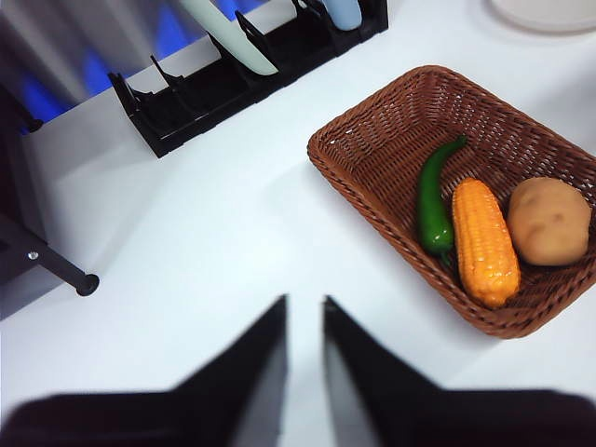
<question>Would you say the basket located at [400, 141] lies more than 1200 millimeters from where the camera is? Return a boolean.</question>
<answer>false</answer>
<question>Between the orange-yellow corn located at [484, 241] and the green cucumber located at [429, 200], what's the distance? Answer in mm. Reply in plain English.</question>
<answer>The distance of the orange-yellow corn located at [484, 241] from the green cucumber located at [429, 200] is about 74 millimeters.</answer>
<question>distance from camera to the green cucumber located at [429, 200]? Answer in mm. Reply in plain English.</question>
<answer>In this image, the depth of the green cucumber located at [429, 200] is roughly 427 millimeters.</answer>
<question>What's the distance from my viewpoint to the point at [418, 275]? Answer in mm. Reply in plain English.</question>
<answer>The depth of the point at [418, 275] is 432 millimeters.</answer>
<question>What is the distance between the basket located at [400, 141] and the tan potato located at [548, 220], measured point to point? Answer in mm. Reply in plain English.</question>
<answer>As the crow flies, the basket located at [400, 141] to the tan potato located at [548, 220] is 205 millimeters.</answer>
